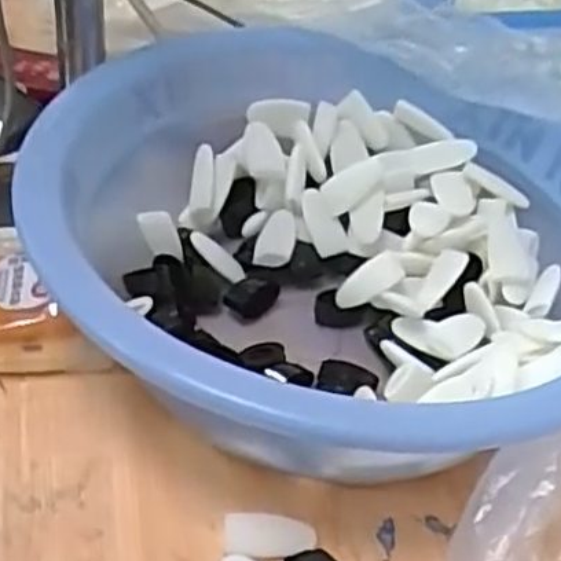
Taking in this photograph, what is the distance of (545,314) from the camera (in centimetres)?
50.5

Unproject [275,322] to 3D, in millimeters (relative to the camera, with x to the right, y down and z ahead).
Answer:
(-2, 27, 553)

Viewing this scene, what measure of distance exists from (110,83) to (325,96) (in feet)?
0.497

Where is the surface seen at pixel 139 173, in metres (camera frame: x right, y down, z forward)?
(-0.095, -0.071, 0.604)

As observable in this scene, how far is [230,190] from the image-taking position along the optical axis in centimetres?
59.5

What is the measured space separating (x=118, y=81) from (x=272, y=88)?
0.382ft

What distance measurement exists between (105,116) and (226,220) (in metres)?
0.103

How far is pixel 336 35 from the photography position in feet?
1.879

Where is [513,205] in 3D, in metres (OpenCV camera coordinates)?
(0.154, -0.049, 0.569)

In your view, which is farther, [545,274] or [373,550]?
[545,274]

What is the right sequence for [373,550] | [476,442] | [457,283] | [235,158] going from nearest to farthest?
[476,442] < [373,550] < [457,283] < [235,158]

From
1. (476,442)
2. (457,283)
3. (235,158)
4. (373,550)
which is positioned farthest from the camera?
(235,158)

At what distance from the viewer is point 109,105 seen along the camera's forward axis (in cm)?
53.6

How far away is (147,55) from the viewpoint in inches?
20.81

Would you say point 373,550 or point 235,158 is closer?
point 373,550

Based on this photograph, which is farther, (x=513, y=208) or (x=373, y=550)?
(x=513, y=208)

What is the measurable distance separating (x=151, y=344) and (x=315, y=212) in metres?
0.232

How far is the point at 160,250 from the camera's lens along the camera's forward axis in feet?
1.812

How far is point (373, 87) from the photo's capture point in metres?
0.593

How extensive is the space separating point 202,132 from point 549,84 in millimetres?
240

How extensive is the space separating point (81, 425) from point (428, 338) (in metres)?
0.200

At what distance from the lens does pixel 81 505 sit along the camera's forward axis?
0.427 m

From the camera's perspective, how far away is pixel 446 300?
0.523 m
